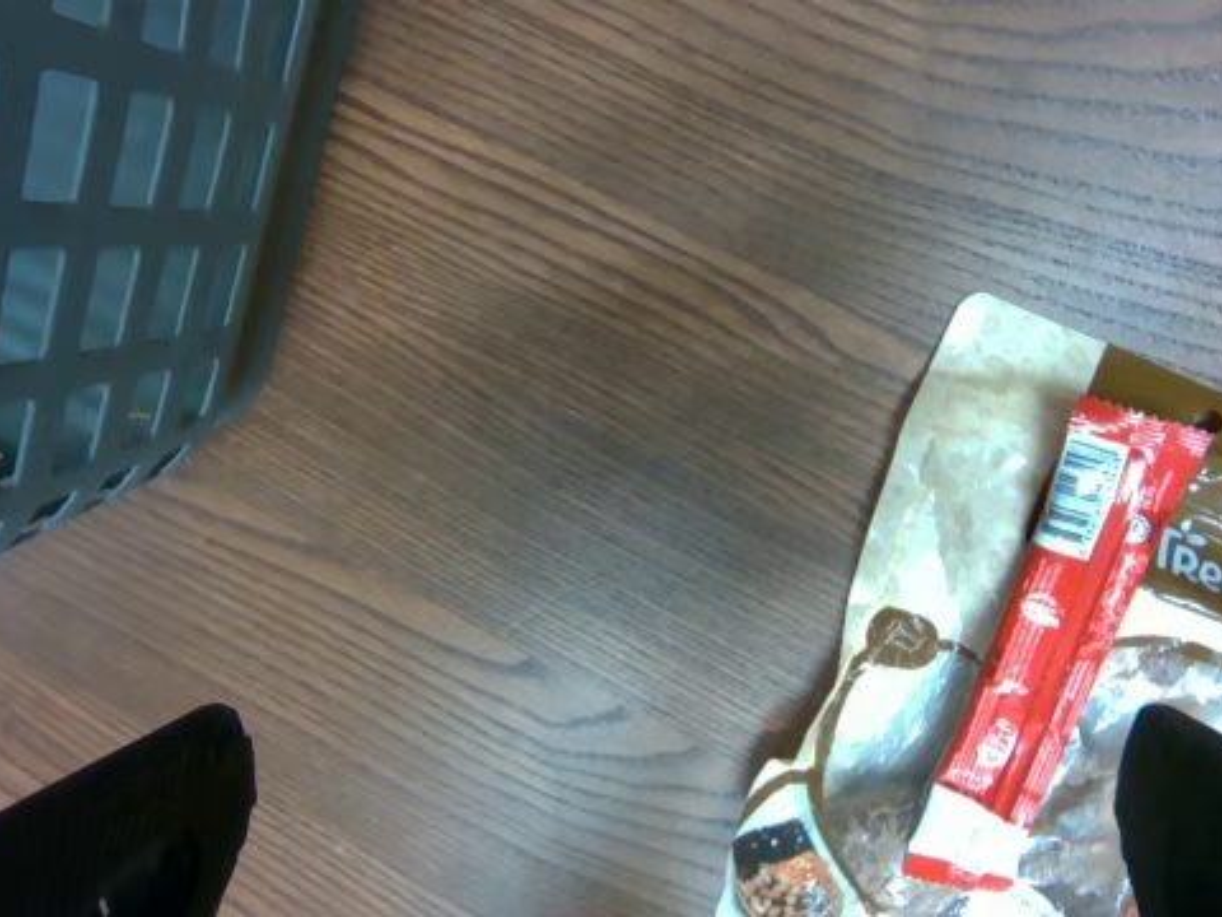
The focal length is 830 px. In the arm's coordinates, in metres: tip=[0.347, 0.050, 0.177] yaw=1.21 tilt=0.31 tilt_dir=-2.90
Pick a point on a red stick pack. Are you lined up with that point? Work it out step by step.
Red stick pack: at (1134, 454)
Going straight down, the gripper lands at: (769, 455)
Error right in the picture ≈ 0.098 m
Error up in the picture ≈ 0.012 m
Picture right, in the arm's axes = (cos(yaw), sin(yaw)) = (cos(1.21), sin(1.21)) = (0.353, 0.936)
Picture up, in the arm's axes = (-sin(yaw), cos(yaw)) = (-0.936, 0.353)
Move = error right × picture right + error up × picture up = 0.098 × (0.353, 0.936) + 0.012 × (-0.936, 0.353) = (0.023, 0.096) m
New position = tip + move = (0.347, 0.050) + (0.023, 0.096) = (0.370, 0.146) m
Distance to move = √(0.023² + 0.096²) = 0.099 m
Lined up (within 0.02 m)? 0.099 ≥ 0.02, so no
